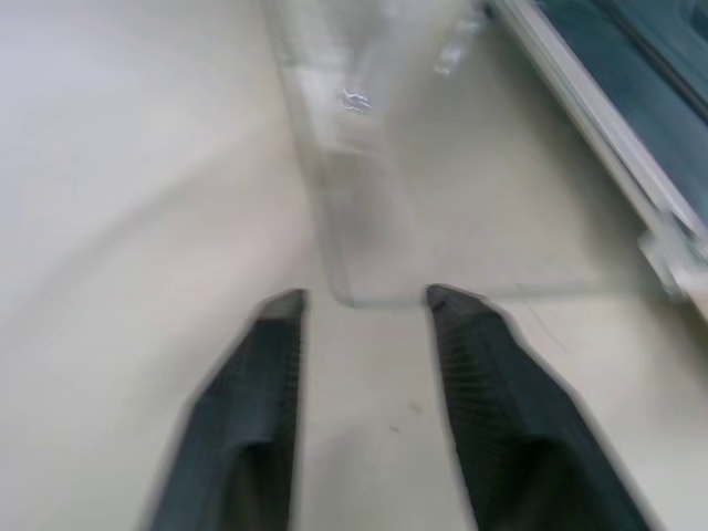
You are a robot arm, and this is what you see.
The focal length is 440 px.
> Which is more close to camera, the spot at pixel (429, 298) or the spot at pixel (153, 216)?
spot at pixel (429, 298)
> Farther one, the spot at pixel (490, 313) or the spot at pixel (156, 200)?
spot at pixel (156, 200)
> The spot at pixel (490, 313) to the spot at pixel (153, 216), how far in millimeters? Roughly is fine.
121
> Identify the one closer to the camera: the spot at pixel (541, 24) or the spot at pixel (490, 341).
spot at pixel (490, 341)
